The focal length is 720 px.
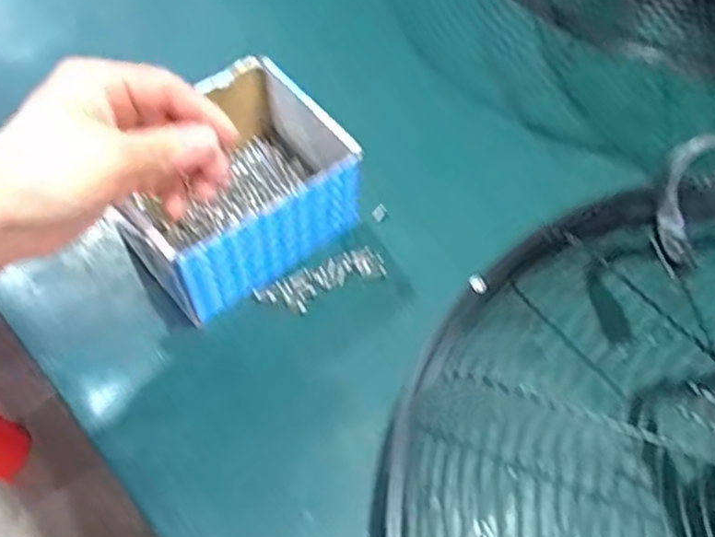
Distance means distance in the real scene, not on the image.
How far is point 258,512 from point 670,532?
0.216 m

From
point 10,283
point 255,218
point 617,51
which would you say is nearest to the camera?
point 255,218

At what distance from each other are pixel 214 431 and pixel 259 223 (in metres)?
0.120

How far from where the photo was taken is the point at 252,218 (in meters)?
0.400

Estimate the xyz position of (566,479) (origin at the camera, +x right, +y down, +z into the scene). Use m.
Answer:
(0.114, 0.115, 0.397)

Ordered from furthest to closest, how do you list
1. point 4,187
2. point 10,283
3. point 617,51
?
point 617,51
point 10,283
point 4,187

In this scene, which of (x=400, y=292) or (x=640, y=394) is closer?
(x=640, y=394)

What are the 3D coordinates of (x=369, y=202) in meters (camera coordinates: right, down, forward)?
(0.012, -0.065, 0.710)

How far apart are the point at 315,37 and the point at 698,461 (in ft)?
1.743

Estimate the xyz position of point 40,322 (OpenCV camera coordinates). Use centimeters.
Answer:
(-19.3, 3.3, 43.8)

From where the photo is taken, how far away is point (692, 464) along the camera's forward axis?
0.393m

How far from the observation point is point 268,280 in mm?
451

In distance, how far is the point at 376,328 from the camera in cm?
44.2

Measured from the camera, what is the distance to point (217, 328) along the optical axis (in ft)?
1.448

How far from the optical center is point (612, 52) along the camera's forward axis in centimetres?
54.7

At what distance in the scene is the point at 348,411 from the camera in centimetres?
41.3

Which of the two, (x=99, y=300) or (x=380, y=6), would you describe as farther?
(x=380, y=6)

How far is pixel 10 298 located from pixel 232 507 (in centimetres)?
19.0

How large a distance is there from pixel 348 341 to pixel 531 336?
0.355ft

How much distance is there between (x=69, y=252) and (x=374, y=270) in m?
0.193

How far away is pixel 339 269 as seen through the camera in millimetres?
460

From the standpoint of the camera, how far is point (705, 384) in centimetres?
40.7

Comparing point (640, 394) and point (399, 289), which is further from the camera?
point (399, 289)
